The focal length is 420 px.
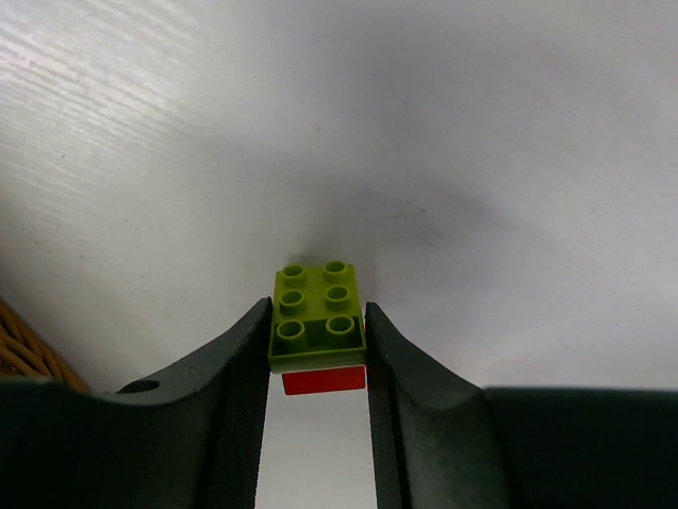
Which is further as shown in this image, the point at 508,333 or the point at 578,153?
the point at 508,333

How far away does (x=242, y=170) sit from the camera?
0.490 ft

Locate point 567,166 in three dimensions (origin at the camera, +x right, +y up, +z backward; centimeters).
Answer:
(9.3, 3.6, -16.8)

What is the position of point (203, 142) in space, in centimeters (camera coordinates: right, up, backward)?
(-4.6, 3.8, -14.1)

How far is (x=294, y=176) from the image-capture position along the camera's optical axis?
153mm

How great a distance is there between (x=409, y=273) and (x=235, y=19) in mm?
119

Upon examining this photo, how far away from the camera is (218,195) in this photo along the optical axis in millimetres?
153

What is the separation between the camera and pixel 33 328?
174 mm

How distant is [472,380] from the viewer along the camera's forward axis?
240 millimetres

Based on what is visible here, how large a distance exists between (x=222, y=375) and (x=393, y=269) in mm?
114

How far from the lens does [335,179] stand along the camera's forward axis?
0.16 metres

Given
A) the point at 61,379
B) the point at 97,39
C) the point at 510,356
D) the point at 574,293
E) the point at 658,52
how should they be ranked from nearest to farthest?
the point at 97,39, the point at 658,52, the point at 61,379, the point at 574,293, the point at 510,356

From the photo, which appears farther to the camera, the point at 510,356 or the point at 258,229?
the point at 510,356

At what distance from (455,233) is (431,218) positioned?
0.01 metres

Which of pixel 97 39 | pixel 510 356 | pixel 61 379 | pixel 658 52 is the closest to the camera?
pixel 97 39

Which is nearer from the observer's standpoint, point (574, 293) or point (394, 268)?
point (394, 268)

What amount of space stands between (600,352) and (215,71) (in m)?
0.25

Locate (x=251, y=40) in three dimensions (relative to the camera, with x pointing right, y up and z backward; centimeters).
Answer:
(-2.7, 6.5, -12.6)

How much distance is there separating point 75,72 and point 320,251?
103 millimetres

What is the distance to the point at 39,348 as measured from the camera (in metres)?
0.17

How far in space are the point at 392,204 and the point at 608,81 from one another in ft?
0.29

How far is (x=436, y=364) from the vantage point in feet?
0.29

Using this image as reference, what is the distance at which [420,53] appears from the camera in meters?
0.14
